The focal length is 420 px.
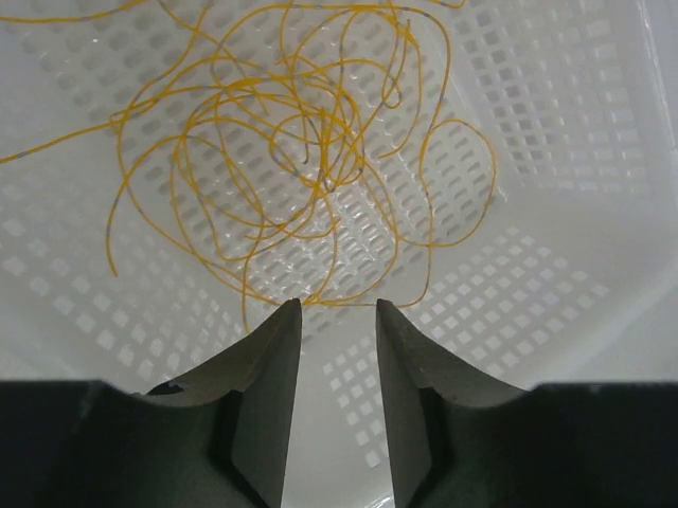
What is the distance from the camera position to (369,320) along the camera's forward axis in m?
0.283

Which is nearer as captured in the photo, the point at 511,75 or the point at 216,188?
the point at 511,75

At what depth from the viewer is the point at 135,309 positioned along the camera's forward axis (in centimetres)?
23.0

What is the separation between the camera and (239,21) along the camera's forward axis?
21.2cm

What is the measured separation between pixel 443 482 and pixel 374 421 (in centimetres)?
18.3

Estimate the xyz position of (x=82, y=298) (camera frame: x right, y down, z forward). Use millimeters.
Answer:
(-132, 19, 209)

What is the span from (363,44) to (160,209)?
14.7 cm

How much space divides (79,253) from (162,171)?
0.063 m

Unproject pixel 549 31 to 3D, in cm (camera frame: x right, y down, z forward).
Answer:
(8.9, -9.8, 17.5)

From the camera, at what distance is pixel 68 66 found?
202 mm

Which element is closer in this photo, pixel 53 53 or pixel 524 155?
pixel 53 53

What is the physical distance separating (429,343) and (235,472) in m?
0.053

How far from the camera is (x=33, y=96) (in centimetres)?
20.3

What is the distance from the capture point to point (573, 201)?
241 millimetres

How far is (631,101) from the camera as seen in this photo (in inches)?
6.99

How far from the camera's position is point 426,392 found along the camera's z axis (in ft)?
0.229

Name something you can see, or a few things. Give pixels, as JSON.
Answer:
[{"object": "yellow-orange cables", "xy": [307, 148]}]

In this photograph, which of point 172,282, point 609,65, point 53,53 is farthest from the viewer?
point 172,282
